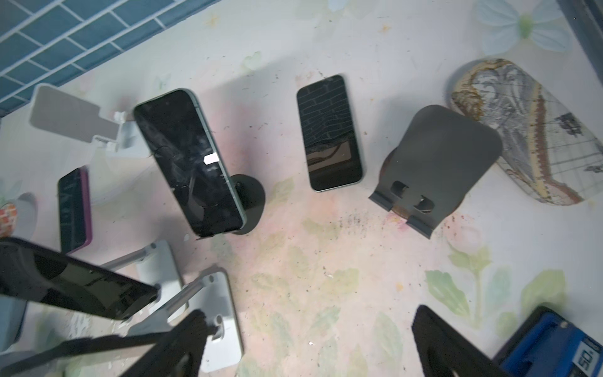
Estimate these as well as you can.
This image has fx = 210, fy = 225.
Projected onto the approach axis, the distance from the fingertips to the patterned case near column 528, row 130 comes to 14.8 cm.
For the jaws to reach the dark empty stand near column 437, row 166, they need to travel 11.7 cm to the right, 2.6 cm up and 11.5 cm forward.
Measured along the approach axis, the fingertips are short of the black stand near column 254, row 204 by 21.3 cm.
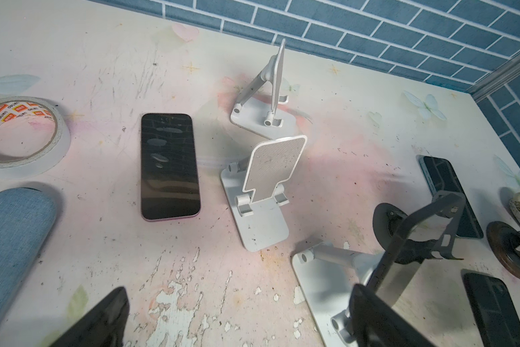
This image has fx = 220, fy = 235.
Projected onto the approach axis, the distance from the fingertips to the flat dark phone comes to 20.5 cm.
